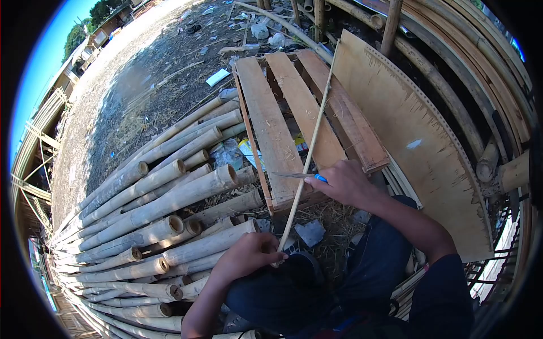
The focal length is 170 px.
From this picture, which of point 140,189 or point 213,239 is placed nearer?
point 213,239

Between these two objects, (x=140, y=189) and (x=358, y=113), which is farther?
(x=140, y=189)

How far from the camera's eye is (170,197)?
0.561 m

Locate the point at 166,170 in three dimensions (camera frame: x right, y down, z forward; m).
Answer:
(-0.550, 0.018, 0.731)

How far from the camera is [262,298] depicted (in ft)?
0.863

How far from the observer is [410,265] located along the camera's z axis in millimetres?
553

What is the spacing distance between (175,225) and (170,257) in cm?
14.4

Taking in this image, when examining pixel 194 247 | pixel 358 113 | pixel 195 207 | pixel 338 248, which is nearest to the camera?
pixel 358 113

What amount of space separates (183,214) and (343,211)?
84.2 centimetres

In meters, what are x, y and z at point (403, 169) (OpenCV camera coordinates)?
(0.591, 0.015, 0.660)

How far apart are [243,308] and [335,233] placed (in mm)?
543

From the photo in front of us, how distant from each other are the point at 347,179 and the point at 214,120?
78.5 centimetres

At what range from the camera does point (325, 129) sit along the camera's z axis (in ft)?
1.498

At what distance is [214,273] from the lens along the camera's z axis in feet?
0.773

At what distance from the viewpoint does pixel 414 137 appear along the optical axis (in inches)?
21.73

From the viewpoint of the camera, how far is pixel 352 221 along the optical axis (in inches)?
26.88

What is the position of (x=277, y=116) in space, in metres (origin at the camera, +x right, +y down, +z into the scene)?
(0.000, -0.139, 0.470)

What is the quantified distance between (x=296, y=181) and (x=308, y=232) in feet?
1.222

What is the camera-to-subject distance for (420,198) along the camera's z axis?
0.579 meters

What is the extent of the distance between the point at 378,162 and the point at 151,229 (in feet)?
2.792

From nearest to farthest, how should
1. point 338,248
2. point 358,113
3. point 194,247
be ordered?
point 358,113, point 194,247, point 338,248

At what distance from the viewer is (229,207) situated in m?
0.759
